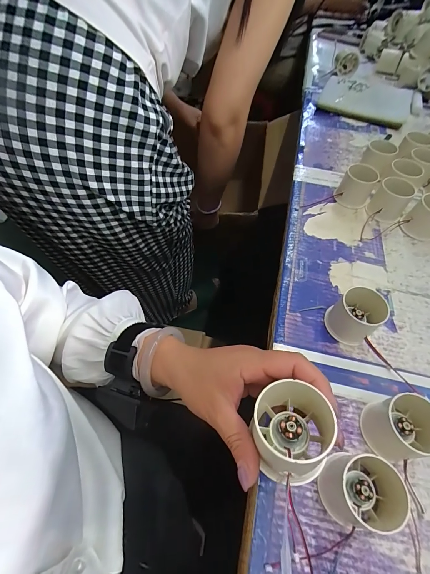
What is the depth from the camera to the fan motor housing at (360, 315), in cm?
33.7
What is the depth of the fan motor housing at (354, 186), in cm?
47.2
